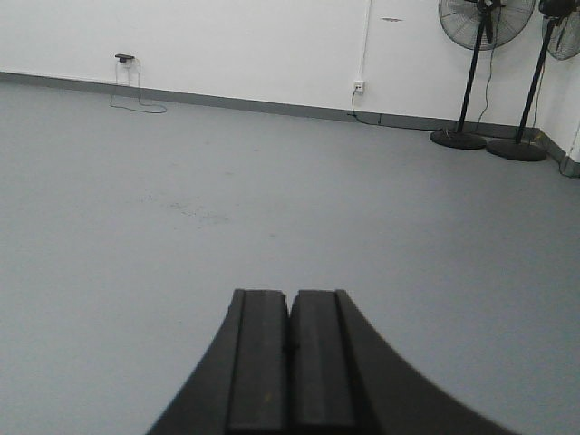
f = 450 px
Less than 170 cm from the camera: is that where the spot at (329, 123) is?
No

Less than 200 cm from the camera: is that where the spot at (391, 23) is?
No

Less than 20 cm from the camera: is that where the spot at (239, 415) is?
Yes

